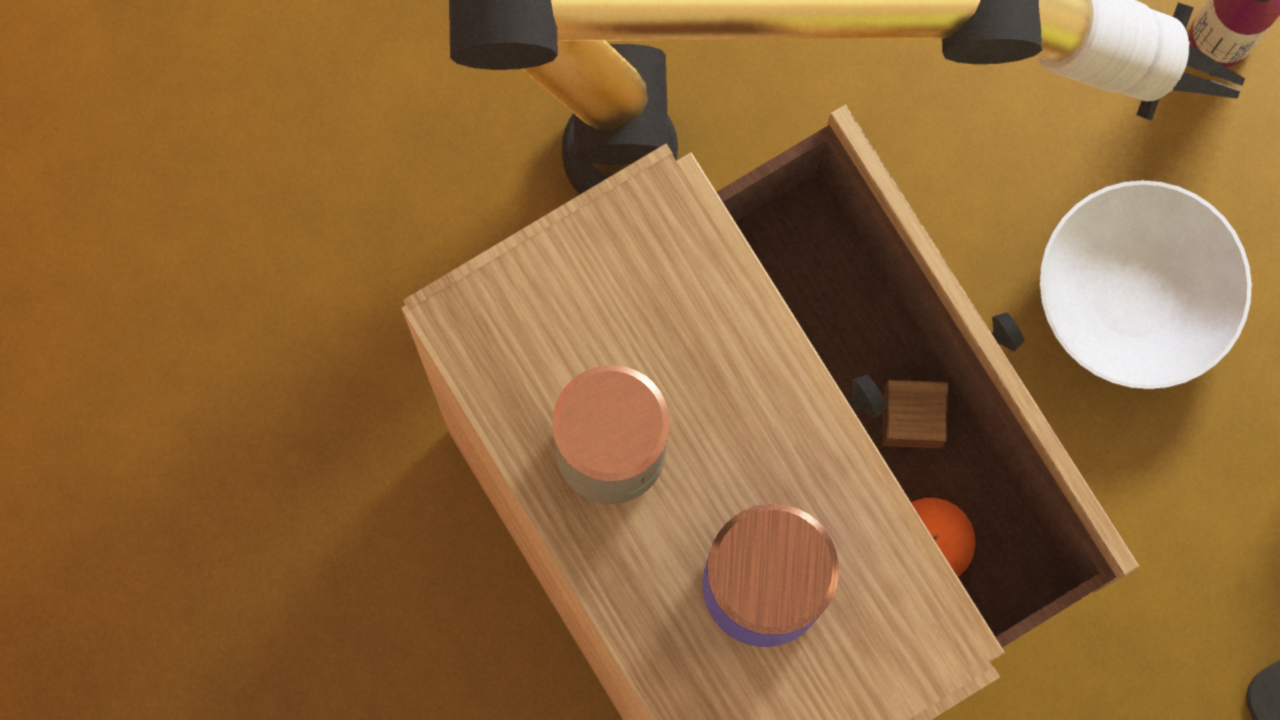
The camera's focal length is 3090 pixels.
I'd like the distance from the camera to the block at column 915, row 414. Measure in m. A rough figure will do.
2.1 meters

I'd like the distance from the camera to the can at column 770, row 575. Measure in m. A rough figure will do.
1.7 meters

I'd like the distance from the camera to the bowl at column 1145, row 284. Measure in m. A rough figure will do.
2.4 meters

